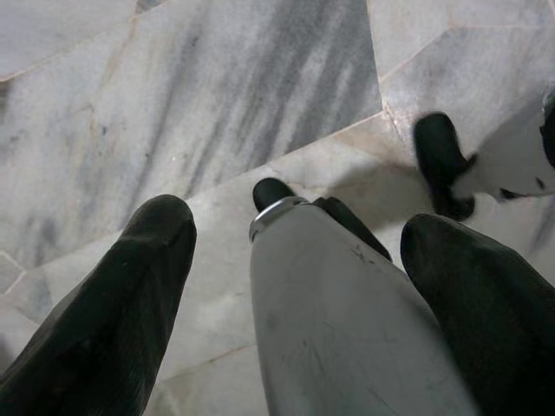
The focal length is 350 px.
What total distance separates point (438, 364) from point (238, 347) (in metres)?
0.616

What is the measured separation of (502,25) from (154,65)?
588 mm

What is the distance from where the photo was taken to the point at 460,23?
0.585m

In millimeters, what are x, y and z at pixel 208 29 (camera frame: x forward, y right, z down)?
(599, -120, -303)

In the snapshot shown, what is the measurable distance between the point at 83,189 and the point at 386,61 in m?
0.571

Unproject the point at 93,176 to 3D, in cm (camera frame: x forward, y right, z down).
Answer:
(62.6, -32.9, -5.5)

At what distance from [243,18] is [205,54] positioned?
0.086m

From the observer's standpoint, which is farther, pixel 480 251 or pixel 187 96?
pixel 187 96

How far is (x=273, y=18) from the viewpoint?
1.948ft

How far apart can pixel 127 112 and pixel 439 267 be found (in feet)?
2.092

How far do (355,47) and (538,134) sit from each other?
0.361 m

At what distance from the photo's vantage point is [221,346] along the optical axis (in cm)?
64.9

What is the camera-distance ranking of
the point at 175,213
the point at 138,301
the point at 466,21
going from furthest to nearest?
the point at 466,21, the point at 175,213, the point at 138,301

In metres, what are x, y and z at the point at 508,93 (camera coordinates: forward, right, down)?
(0.593, 0.388, -0.193)

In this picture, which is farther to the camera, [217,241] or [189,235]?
[217,241]

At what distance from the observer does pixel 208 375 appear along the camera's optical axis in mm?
661

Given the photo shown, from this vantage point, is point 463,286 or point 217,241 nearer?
point 463,286

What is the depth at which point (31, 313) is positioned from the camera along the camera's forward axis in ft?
2.134

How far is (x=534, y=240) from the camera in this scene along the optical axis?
611mm

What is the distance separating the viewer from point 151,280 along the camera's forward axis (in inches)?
2.63

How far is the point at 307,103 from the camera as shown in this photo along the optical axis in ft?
1.985

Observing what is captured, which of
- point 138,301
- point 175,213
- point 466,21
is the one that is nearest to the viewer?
point 138,301

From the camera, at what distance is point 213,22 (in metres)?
0.597
